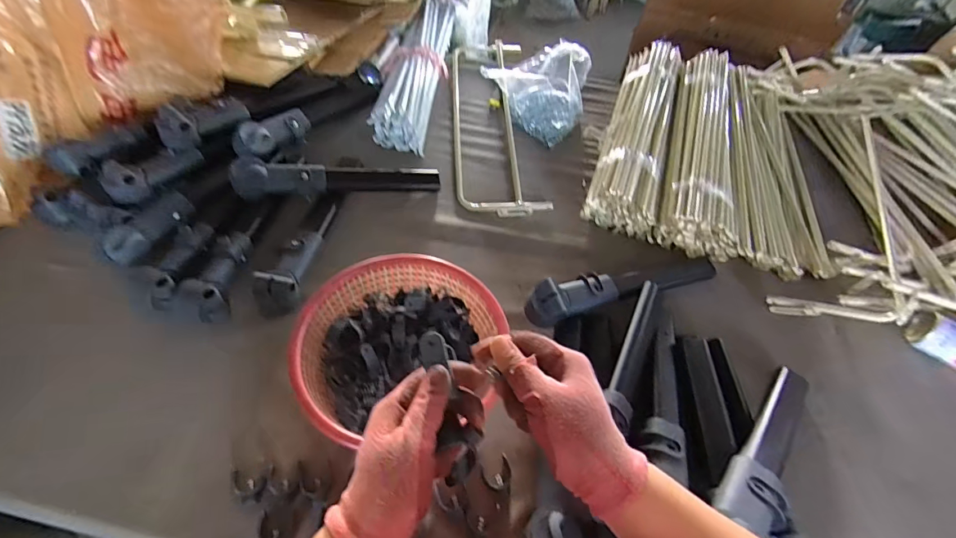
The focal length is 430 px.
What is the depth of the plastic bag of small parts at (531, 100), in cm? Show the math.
Endpoints: (498, 68), (552, 147)
Real span ≈ 24.2 cm
Apparent span = √((552 - 498)² + (147 - 68)²) = 96 px
Depth = focal length × real span / apparent span = 430 × 24.2 / 96 = 108.4 cm
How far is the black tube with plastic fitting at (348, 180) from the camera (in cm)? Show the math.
Endpoints: (228, 178), (439, 178)
Real span ≈ 42.0 cm
Apparent span = 439 - 228 = 211 px
Depth = focal length × real span / apparent span = 430 × 42.0 / 211 = 85.6 cm
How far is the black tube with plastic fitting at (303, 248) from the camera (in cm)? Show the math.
Endpoints: (324, 194), (272, 317)
Real span ≈ 23.9 cm
Apparent span = √((324 - 272)² + (317 - 194)²) = 134 px
Depth = focal length × real span / apparent span = 430 × 23.9 / 134 = 76.7 cm
